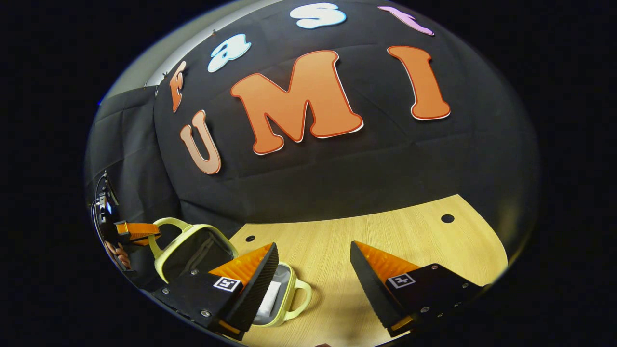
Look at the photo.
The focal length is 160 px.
### For this image, determine the depth of the wooden table @ (366, 236).
The wooden table @ (366, 236) is at a depth of 18.2 inches.

### Tell me the depth offset from the surface at (234, 127) to the surface at (245, 236).
Behind the surface at (234, 127), at a greater camera distance, sits the surface at (245, 236), by 7.5 inches.

### Quick sanity check: the surface at (411, 273) more than 1.3 inches out from the camera?
Yep.

### does the surface at (382, 122) sit further than 6 inches away from the lens
Yep.

### For the surface at (415, 186) and the surface at (273, 81), which is farther from the camera?
Of the surface at (415, 186) and the surface at (273, 81), the one sitting further away is the surface at (415, 186).

### Distance of the surface at (189, 153) from the lens?
The z-distance from the camera to the surface at (189, 153) is 22.1 inches.

### How long would a straight line from the wooden table @ (366, 236) to the surface at (273, 81) be?
The wooden table @ (366, 236) and the surface at (273, 81) sit about 24.4 inches from each other.

